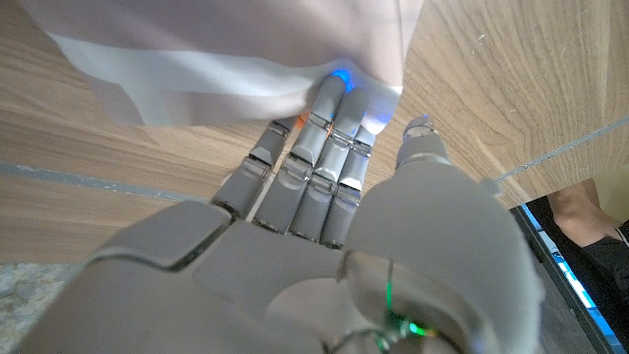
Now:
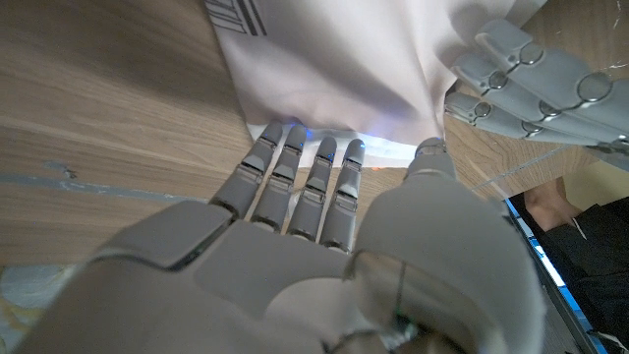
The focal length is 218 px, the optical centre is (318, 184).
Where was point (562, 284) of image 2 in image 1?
[592, 306]
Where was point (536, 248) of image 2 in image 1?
[560, 264]
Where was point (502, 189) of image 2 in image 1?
[523, 188]
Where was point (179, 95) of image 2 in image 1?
out of view
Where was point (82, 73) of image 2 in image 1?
out of view
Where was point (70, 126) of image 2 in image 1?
out of view
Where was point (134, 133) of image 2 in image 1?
out of view
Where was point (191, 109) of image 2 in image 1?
out of view
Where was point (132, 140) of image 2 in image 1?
out of view
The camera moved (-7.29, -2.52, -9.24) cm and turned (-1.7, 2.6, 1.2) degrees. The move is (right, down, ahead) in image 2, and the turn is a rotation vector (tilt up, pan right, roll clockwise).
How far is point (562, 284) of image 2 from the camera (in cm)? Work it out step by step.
Same point in image 1: (592, 306)
Lens distortion: small, but non-square pixels can throw off triangulation
Depth ≈ 136.7 cm
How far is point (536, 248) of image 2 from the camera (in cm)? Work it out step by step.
Same point in image 1: (560, 264)
Lens distortion: small
With the camera's turn undone = (560, 264) rotated by (1.7, -2.6, -1.2) degrees = (538, 249)
Parallax in x = 538 - 536 = 2 px, too small to triangulate
Depth ≈ 144.6 cm
